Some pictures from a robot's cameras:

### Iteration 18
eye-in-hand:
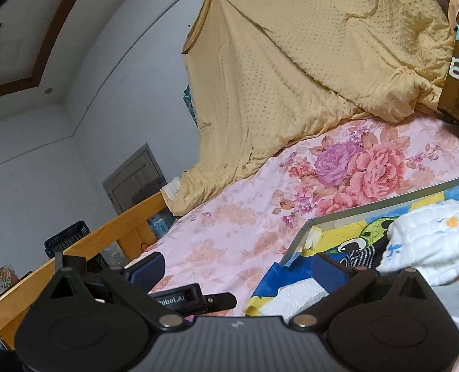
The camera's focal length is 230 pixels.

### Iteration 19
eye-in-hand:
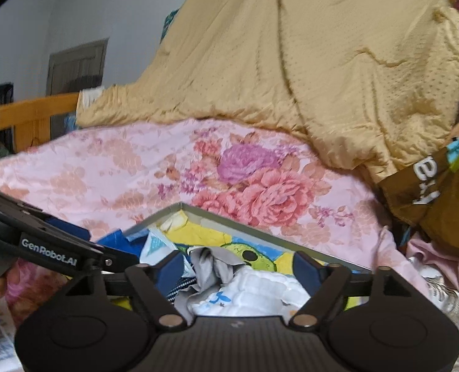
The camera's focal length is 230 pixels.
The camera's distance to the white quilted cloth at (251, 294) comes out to 18.0 centimetres.
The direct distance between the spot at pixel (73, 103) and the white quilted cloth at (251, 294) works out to 70.1 centimetres.
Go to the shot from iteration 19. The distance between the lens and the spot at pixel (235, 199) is 45.3 centimetres.
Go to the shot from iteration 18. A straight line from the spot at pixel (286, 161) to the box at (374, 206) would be 30.8 centimetres long.
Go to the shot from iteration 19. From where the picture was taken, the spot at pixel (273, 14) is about 69.0 centimetres away.
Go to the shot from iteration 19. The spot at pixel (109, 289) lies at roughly 7.6 centimetres from the camera.
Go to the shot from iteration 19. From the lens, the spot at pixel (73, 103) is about 54.1 centimetres away.
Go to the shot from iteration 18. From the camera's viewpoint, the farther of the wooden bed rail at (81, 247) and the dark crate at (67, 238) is the dark crate.
